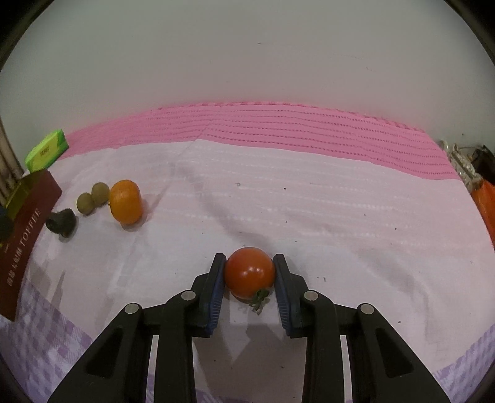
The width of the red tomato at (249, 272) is 3.0 cm.
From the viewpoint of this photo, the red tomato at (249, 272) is 9.8 cm away.
